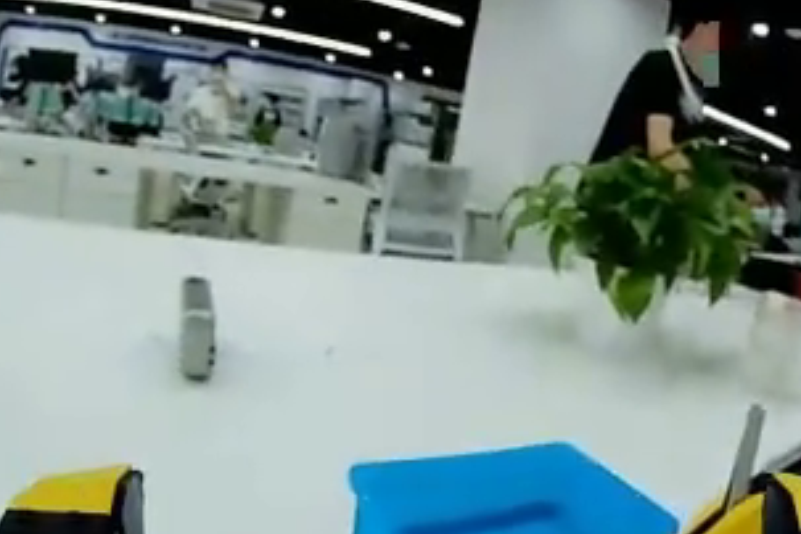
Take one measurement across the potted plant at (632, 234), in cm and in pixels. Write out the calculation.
Real size ~ 22.6 cm
Edges: (619, 157), (645, 311)
Apparent size = sqrt((645 - 619)**2 + (311 - 157)**2) = 156 px
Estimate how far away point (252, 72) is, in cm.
508.8
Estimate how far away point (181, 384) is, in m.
0.439
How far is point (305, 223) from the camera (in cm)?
274.9
